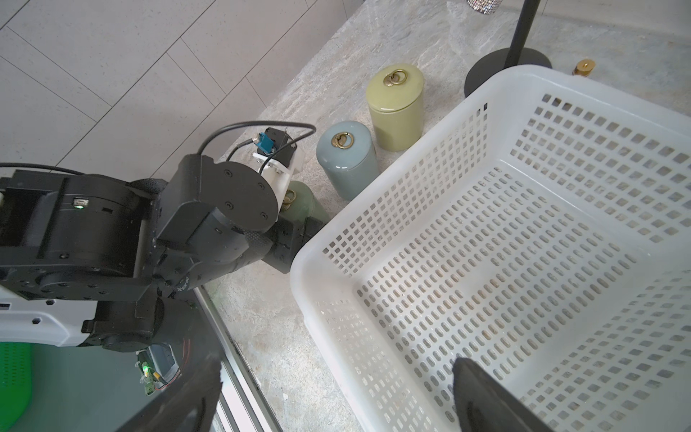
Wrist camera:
Q: I need the actual distance from the blue-grey canister at 346,156 to the white basket at 507,254, not the on-screen one. In metres, please. Round it. Digits only.
A: 0.23
Q: What's the camera's distance to the brass knob at 586,65, in metres? Round it. Digits only.
A: 0.30
Q: Is the yellow-green canister at 394,87's width under 0.05 m? Answer yes or no.
A: No
